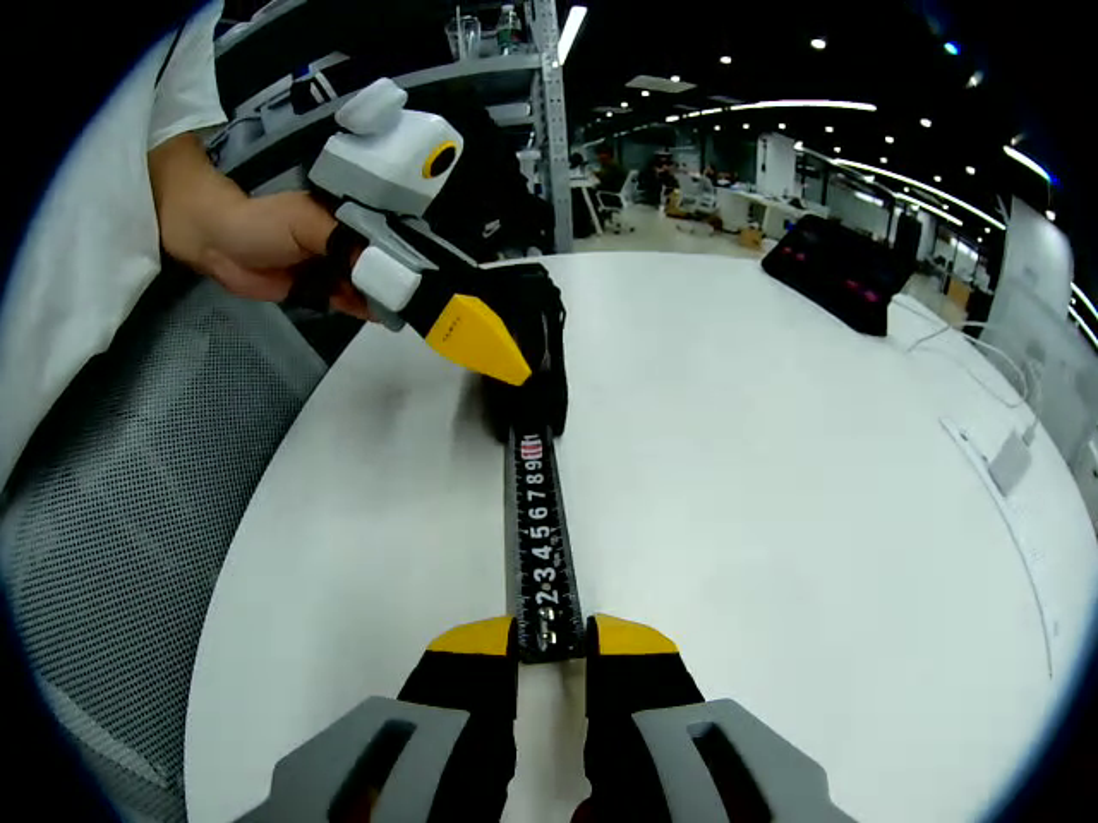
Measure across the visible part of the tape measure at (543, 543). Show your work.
Physical span ≈ 2.4 cm
Opposite edges: (508, 548), (568, 540)
Span in pixels = √((568 - 508)² + (548 - 540)²) = 61 px
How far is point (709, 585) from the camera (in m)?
0.13
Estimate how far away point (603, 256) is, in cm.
51.3
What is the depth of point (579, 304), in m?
0.37
